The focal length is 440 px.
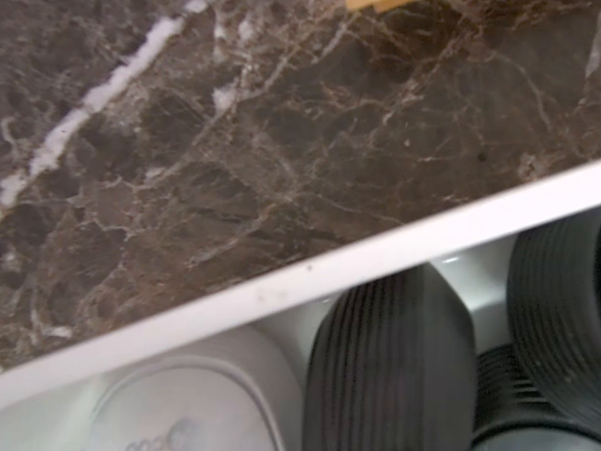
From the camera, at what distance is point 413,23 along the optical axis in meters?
0.13

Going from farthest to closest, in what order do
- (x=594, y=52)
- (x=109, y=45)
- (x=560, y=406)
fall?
(x=109, y=45) → (x=594, y=52) → (x=560, y=406)

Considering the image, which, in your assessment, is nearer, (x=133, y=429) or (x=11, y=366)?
(x=133, y=429)

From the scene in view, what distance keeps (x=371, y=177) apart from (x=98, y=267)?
9.4 cm

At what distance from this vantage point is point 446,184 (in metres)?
0.13

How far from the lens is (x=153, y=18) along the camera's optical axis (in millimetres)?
144

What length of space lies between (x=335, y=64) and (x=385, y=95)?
1.7 centimetres

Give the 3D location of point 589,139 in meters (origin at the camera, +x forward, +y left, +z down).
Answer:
(0.119, -0.085, -0.024)

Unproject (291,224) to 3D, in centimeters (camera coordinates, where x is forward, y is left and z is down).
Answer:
(14.1, 0.2, 0.0)

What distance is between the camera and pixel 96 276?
15.7 cm

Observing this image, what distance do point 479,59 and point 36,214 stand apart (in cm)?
14.6

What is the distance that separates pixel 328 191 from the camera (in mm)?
137

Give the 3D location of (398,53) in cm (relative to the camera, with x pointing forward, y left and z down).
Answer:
(12.9, -2.9, -4.6)

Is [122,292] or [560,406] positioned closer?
[560,406]

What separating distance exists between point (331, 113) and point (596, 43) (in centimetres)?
7.7

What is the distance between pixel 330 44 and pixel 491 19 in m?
0.05

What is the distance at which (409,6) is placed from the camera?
0.418ft

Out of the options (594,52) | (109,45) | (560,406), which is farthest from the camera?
(109,45)

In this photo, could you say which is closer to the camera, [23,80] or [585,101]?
[585,101]

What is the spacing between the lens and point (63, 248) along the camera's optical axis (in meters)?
0.16

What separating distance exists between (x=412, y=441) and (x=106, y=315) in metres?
0.12

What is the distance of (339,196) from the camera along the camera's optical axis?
137 mm

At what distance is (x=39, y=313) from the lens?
0.534ft
